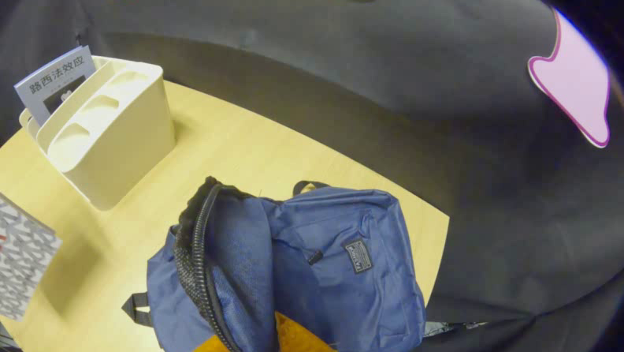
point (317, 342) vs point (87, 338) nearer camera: point (317, 342)
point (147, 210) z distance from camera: 0.357 meters
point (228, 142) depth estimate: 0.469 meters
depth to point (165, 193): 0.382 meters
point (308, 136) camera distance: 0.509 meters
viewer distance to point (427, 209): 0.469 meters
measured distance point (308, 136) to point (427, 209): 0.279 meters
